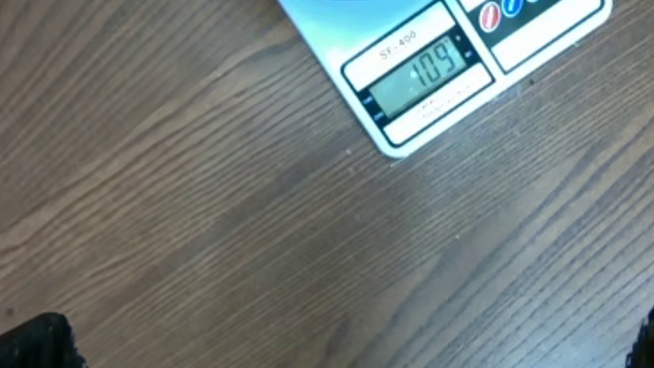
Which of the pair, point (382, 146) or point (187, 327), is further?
point (187, 327)

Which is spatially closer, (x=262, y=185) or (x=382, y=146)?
(x=382, y=146)

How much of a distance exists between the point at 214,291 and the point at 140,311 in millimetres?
47

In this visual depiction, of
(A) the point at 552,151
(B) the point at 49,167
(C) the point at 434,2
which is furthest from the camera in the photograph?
(B) the point at 49,167

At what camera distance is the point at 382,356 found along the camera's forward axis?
0.35m

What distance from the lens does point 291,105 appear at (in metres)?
0.34

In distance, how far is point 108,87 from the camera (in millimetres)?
350

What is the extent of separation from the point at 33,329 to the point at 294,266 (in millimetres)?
264

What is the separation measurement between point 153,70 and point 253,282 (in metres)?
0.14

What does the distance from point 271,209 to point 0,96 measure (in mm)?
176

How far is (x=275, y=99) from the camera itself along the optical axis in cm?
34.1

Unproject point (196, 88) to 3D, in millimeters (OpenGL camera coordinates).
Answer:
(-76, 56, -345)

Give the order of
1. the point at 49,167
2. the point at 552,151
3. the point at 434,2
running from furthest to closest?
the point at 49,167
the point at 552,151
the point at 434,2

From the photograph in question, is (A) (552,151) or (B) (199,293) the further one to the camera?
(B) (199,293)

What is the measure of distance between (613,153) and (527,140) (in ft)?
0.17

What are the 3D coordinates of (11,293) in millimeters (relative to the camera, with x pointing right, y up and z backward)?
(-190, -66, -369)

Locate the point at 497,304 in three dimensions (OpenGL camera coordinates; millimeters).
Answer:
(101, -71, -343)

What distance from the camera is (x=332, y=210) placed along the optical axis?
346mm

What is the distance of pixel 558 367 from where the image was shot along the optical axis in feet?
1.13

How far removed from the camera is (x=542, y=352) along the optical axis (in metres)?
0.34

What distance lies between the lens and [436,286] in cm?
34.5

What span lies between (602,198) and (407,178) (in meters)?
0.11

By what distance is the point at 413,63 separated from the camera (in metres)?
0.31
